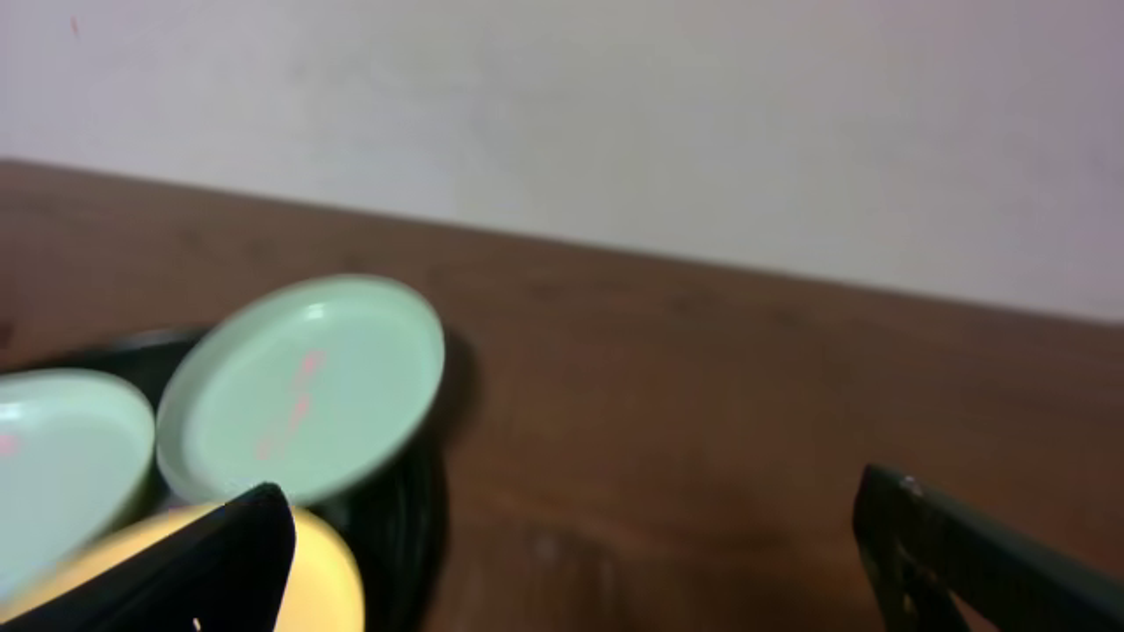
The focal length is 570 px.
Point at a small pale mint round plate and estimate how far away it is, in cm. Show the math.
Position in the image: (294, 404)
Endpoints: (167, 390), (436, 390)
Apparent size = 436 − 167 = 269 px
Physical size ≈ 17.4 cm
Distance = focal length × physical size ÷ apparent size = 570 × 17.4 ÷ 269 = 36.9 cm
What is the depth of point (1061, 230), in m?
0.50
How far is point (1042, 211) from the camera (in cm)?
49.7
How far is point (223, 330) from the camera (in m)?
0.40
